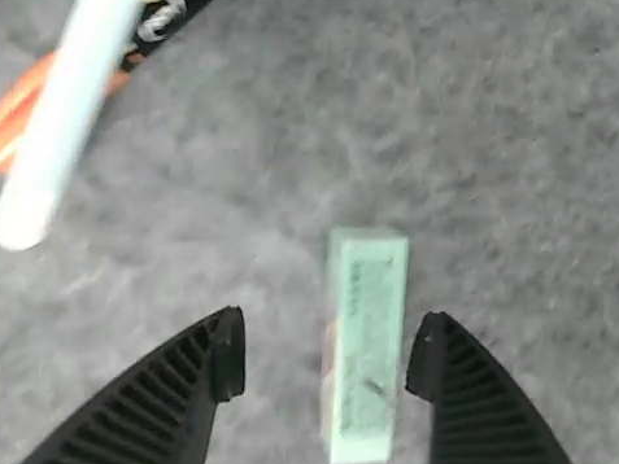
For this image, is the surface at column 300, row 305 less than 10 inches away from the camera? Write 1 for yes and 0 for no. 1
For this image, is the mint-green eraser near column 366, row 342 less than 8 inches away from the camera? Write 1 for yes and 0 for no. 1
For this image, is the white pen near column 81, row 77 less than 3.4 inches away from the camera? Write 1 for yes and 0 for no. 0
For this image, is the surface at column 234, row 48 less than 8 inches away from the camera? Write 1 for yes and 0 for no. 1
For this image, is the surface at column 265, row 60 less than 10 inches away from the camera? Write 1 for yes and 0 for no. 1
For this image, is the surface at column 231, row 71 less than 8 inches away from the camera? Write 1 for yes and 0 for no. 1
